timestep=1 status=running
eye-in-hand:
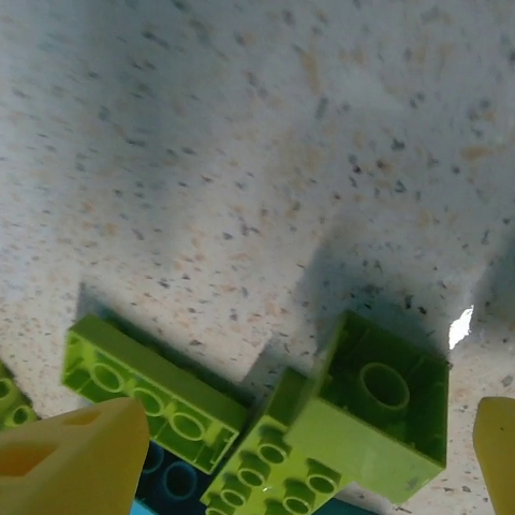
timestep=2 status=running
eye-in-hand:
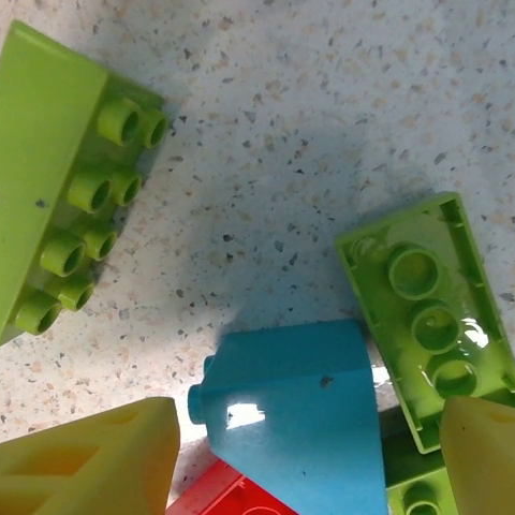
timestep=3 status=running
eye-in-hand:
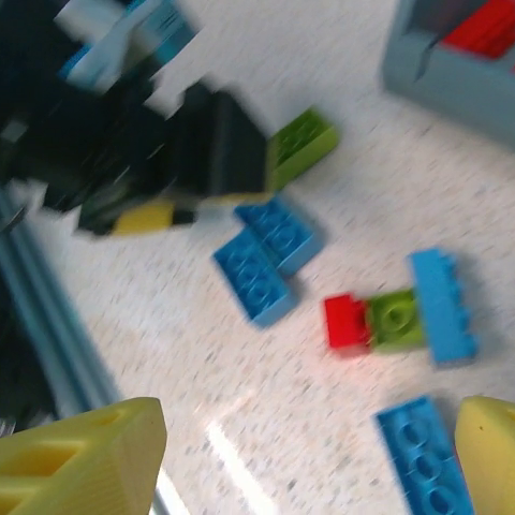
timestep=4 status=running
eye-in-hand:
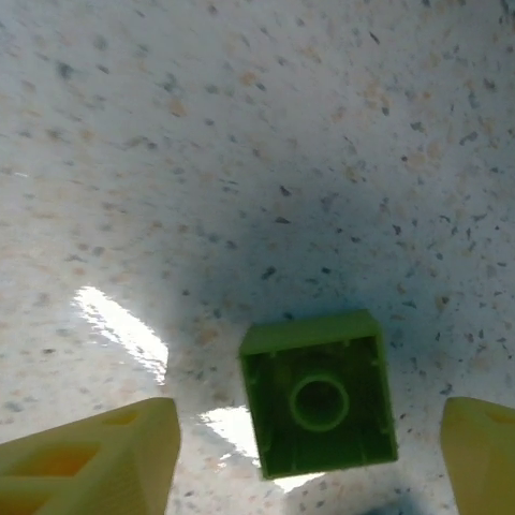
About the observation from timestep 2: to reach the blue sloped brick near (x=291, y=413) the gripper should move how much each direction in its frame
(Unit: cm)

0.4 cm left, 0.3 cm up, 0.1 cm back

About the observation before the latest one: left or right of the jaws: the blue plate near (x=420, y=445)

right

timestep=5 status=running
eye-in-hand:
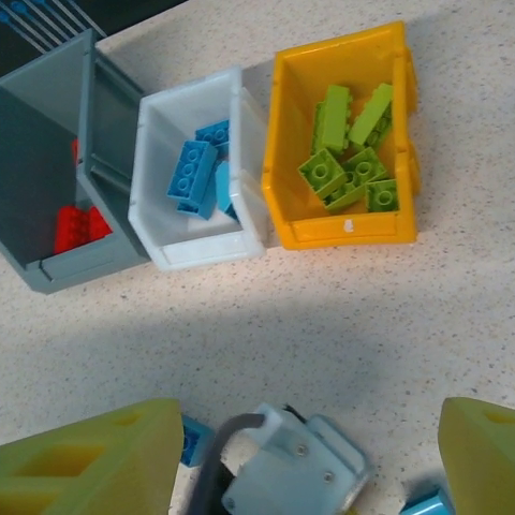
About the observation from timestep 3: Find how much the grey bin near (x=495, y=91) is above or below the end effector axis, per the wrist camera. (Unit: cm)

5.4 cm up

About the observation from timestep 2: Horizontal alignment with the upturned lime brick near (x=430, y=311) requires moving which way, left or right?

right

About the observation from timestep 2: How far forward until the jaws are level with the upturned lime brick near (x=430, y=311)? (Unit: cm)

2.3 cm

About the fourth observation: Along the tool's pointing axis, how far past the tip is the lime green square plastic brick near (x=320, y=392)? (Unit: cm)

0.8 cm

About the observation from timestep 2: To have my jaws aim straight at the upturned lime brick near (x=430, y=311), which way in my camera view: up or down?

up

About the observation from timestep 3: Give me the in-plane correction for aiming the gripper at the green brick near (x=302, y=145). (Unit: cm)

0.3 cm left, 1.0 cm up

